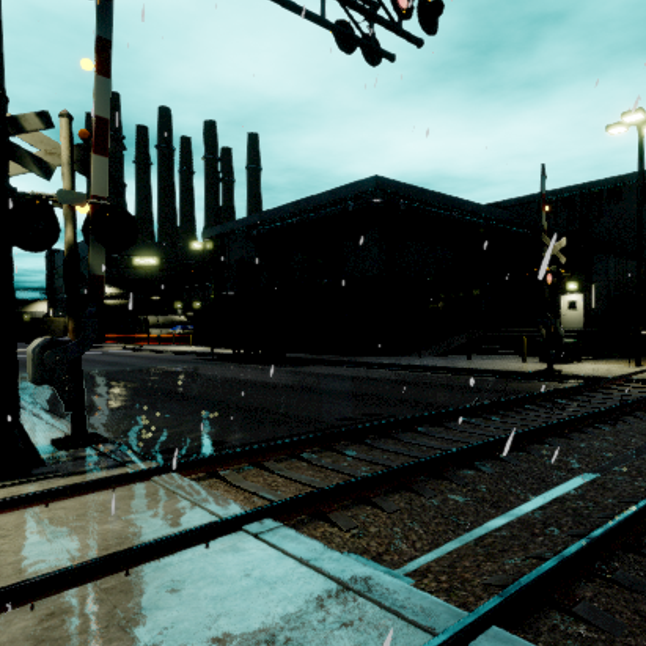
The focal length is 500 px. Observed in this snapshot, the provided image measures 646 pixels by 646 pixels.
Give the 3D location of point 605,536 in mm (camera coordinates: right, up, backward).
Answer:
(2336, -1774, -3962)

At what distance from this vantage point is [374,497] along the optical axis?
17.6 ft

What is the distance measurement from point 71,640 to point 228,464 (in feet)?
12.6

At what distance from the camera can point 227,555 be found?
395cm

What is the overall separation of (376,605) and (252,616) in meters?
0.80

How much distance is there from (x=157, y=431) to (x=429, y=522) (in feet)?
22.6

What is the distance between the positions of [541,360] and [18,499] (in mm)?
22088

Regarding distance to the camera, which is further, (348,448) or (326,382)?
(326,382)

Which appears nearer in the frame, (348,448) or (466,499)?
(466,499)

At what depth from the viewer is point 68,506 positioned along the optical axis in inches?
204

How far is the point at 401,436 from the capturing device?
8.60 m

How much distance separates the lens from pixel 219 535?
430cm

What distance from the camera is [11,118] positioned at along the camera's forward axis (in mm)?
6956

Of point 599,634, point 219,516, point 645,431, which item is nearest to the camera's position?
point 599,634

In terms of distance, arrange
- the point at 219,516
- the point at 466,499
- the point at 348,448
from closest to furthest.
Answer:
the point at 219,516 → the point at 466,499 → the point at 348,448

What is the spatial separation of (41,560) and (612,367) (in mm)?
21618

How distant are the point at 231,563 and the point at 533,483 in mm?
4211

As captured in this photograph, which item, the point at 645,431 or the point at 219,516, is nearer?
the point at 219,516

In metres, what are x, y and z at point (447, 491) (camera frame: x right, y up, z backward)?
(1.49, -2.02, -5.83)

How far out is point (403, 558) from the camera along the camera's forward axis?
4334 mm

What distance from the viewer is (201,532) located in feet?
13.8

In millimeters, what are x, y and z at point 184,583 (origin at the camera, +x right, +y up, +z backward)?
(-984, -1876, -3522)

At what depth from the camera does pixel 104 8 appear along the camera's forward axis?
8.56m
